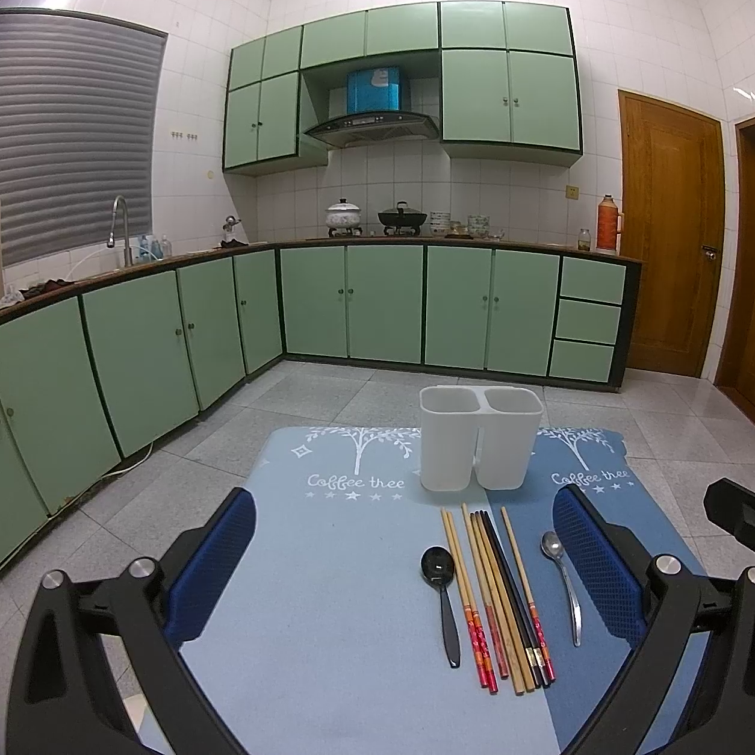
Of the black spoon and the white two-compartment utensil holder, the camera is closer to the black spoon.
